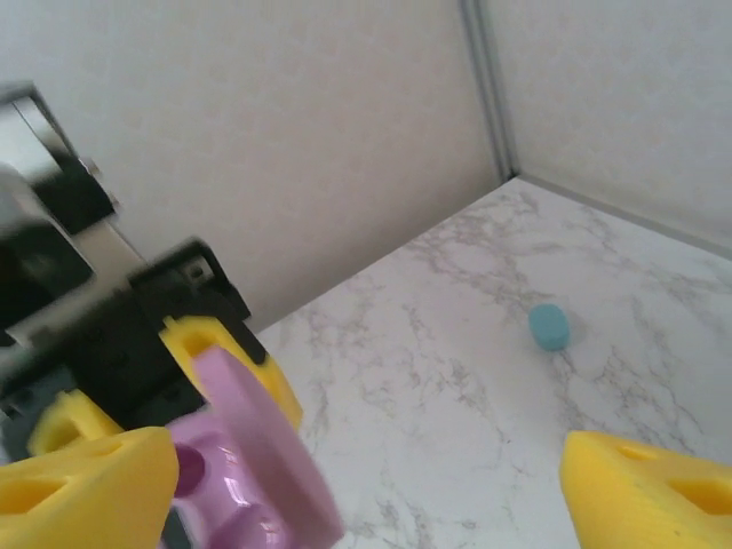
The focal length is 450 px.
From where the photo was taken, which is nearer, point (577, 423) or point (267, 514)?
point (267, 514)

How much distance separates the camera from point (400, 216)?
0.866m

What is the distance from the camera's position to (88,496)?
67 mm

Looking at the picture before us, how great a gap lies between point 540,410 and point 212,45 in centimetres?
62.0

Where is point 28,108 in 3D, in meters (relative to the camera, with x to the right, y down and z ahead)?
(-0.110, -0.056, 0.146)

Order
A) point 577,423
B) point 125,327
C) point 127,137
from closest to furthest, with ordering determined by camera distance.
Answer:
point 125,327
point 577,423
point 127,137

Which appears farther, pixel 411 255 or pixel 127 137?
pixel 411 255

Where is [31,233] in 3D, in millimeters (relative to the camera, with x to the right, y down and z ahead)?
(-92, -12, 123)

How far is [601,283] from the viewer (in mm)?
578

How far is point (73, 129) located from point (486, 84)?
2.129 feet

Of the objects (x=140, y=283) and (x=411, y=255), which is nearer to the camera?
(x=140, y=283)

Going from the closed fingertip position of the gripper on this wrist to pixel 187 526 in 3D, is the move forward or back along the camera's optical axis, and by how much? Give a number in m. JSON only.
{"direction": "forward", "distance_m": 0.028}

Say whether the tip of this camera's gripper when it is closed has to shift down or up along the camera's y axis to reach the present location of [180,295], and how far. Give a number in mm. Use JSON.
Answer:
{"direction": "up", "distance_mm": 29}

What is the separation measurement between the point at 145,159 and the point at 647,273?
2.271 ft

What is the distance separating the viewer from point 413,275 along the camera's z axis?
0.742 meters

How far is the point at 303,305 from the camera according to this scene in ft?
2.594

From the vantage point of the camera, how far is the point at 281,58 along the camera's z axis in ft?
2.152

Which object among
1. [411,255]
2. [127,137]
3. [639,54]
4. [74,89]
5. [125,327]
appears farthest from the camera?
[411,255]

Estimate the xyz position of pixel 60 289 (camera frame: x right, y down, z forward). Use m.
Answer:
(-0.097, 0.004, 0.142)

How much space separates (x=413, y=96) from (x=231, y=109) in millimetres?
305

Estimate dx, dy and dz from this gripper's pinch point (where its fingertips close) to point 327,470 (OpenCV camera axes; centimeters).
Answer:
(-4.5, 18.8, 42.9)

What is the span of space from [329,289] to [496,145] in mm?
423

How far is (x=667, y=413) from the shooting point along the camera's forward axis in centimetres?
42.6

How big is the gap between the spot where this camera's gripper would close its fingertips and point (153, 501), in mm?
42

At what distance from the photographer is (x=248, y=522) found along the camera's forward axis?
4.85 inches

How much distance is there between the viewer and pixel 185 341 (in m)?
0.157

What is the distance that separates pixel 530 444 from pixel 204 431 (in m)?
0.403
